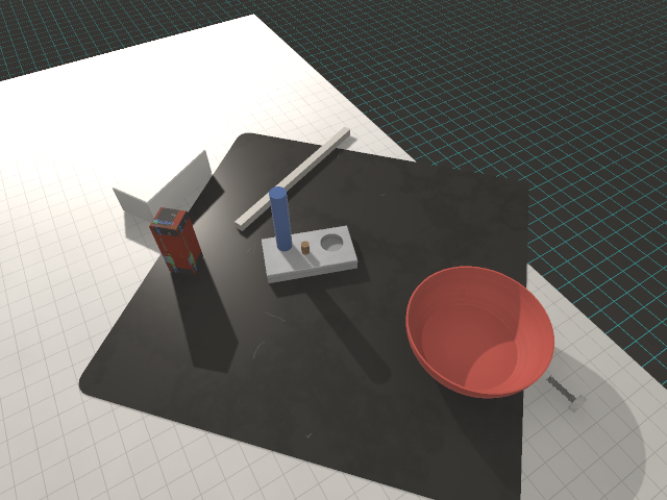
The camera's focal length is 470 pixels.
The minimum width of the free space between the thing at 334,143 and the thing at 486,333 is 19.0 cm.
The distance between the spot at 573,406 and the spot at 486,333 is 8.3 cm.
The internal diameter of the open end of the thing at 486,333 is 11.0 cm.
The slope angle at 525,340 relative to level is 54°.
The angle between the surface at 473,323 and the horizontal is 0°.
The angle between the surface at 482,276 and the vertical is 12°.
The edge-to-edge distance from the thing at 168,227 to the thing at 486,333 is 19.9 cm.
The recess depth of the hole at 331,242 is 0.7 cm.
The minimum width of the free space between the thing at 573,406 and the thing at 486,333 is 1.6 cm.
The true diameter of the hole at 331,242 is 2.2 cm.
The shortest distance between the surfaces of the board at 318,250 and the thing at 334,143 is 3.1 cm.
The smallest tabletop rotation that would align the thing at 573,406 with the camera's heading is 38°.
